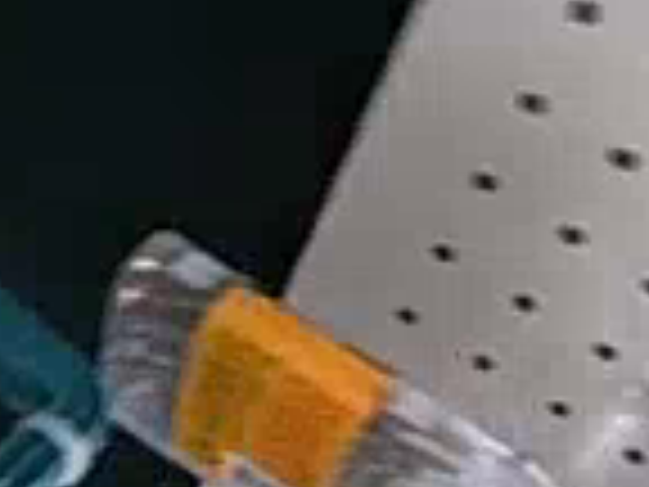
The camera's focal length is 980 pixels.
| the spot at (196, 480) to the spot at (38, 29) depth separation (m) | 0.094 |
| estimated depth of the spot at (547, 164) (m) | 0.271 |
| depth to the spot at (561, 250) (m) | 0.282 |
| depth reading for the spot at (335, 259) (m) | 0.320 |
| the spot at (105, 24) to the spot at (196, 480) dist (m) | 0.220 |
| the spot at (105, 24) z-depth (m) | 0.354 |
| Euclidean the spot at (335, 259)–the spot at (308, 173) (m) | 0.038 |
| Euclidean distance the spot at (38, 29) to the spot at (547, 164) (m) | 0.201 |
